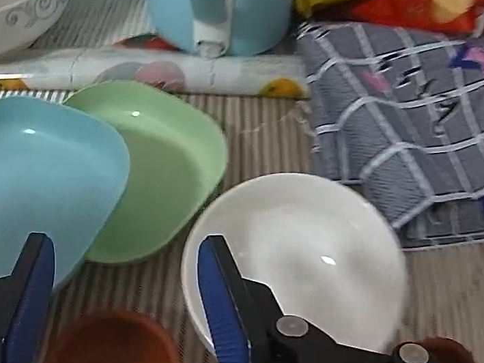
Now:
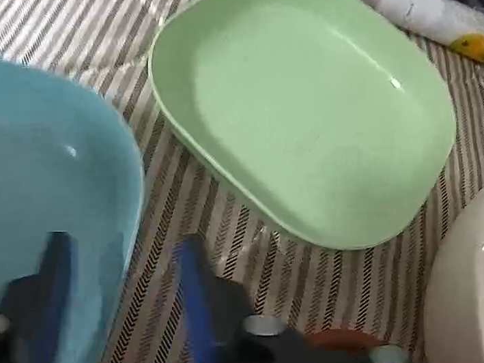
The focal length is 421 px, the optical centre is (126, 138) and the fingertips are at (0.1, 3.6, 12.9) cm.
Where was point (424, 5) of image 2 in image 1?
[223, 72]
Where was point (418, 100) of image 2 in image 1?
[205, 150]
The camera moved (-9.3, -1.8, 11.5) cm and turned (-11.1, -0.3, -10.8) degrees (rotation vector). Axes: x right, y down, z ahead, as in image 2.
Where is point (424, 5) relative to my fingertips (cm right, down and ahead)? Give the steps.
Match in image 1: (223, 72)
Lens distortion: too large to triangulate
Depth ≈ 21.0 cm
Right of the camera ≈ 19.0 cm
Down from the camera ≈ -8.5 cm
From the fingertips = (right, down, depth) − fingertips = (19.0, -8.5, 21.0) − (0.1, 3.6, 12.9) = (18.9, -12.1, 8.1) cm
Between the fingers? no
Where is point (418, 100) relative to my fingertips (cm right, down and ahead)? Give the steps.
Match in image 1: (205, 150)
Lens distortion: too large to triangulate
Depth ≈ 18.4 cm
Right of the camera ≈ 15.5 cm
Down from the camera ≈ -2.0 cm
From the fingertips = (right, down, depth) − fingertips = (15.5, -2.0, 18.4) − (0.1, 3.6, 12.9) = (15.4, -5.6, 5.5) cm
Between the fingers? no
